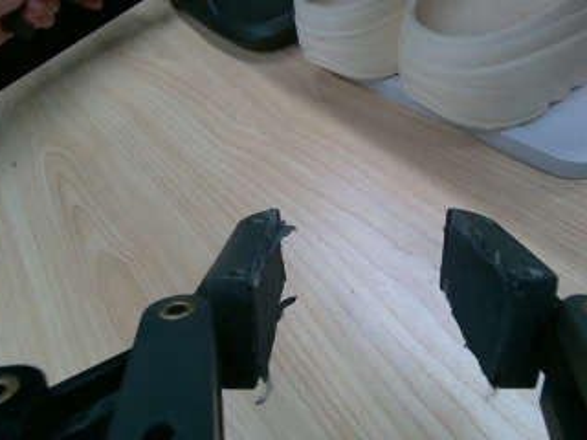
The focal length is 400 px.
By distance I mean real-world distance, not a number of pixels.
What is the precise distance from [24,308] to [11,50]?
358 mm

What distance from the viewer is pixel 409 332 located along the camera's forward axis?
173 millimetres

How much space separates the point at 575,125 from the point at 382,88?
117mm

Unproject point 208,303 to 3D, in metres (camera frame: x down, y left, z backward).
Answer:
(0.015, 0.015, -0.073)

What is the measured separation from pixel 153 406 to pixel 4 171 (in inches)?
15.29

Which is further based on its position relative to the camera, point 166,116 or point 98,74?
point 98,74

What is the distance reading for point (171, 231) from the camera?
257 mm

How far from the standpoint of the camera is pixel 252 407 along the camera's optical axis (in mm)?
178

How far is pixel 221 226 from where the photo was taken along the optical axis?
24.6 centimetres

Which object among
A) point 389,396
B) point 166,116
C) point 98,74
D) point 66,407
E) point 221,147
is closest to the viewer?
point 66,407

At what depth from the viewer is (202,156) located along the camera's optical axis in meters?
0.289

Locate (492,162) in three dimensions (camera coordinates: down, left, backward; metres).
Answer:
(-0.031, -0.108, -0.207)

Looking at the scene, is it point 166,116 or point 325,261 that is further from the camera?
point 166,116

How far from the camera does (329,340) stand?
18.4 cm

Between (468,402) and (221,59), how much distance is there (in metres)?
0.325

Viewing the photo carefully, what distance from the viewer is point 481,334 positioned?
0.260 feet

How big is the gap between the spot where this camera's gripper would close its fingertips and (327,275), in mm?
94

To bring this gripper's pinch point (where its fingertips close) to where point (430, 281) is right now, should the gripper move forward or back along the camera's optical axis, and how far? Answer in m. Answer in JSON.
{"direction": "forward", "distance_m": 0.071}

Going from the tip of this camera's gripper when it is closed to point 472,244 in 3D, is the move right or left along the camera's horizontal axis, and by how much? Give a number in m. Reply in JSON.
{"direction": "right", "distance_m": 0.019}

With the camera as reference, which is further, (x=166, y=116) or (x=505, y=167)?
(x=166, y=116)

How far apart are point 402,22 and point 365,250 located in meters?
0.120

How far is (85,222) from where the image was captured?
0.289 m

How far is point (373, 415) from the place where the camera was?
160 mm

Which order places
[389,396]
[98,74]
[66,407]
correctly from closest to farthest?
[66,407] → [389,396] → [98,74]

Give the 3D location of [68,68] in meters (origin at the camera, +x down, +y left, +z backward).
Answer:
(-0.160, 0.235, -0.442)

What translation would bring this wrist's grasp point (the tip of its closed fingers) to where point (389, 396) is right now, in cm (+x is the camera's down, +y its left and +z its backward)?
(6.7, -2.0, -5.0)

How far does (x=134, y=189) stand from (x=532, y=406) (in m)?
0.267
